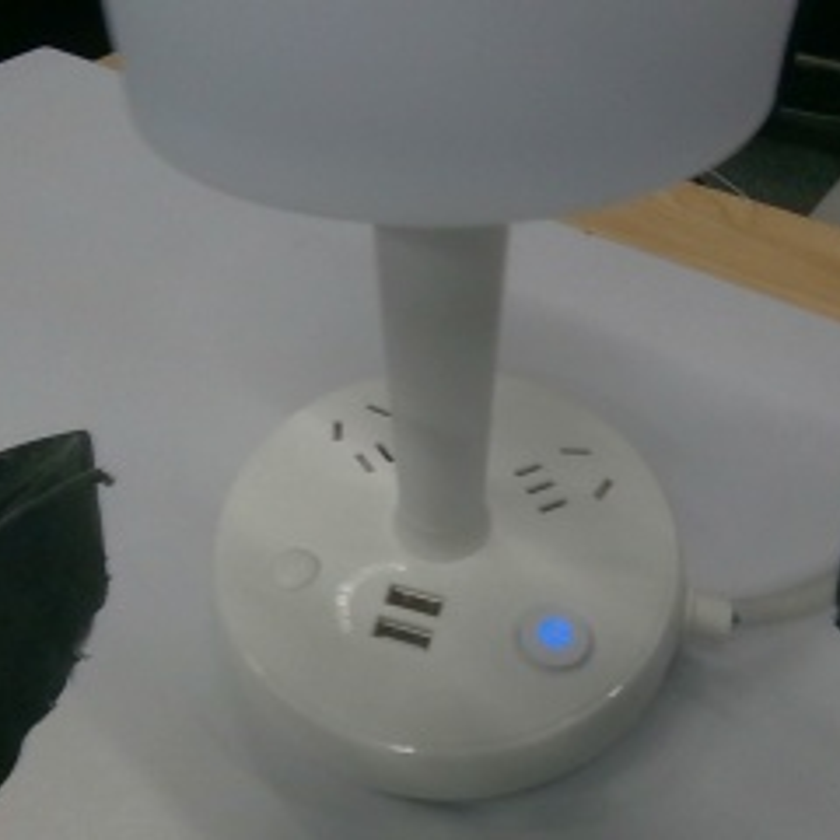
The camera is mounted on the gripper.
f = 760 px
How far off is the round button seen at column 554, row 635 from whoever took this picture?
16.6 cm

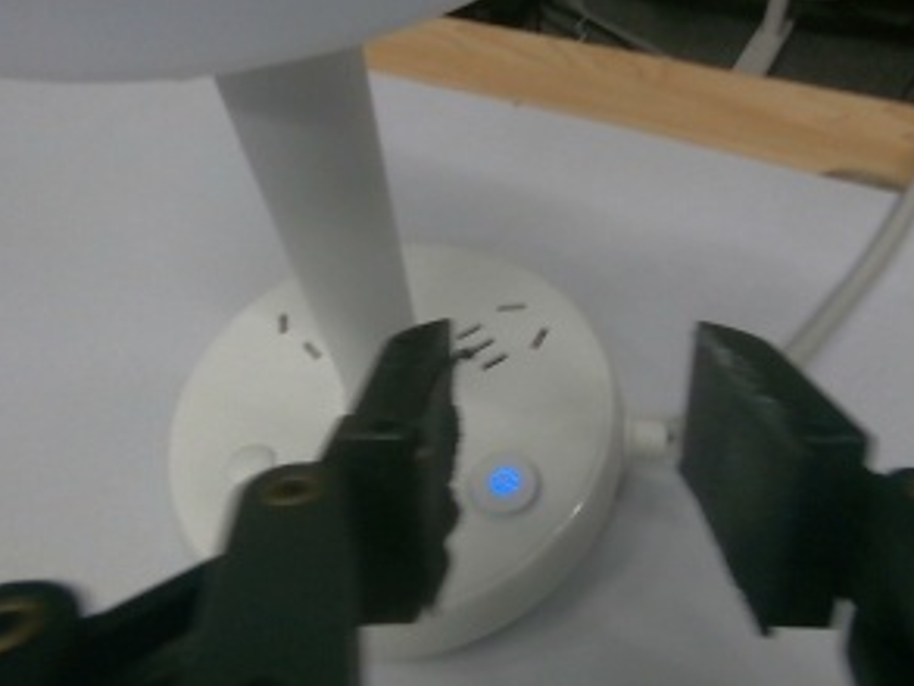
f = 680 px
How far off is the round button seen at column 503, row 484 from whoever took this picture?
15.7 cm

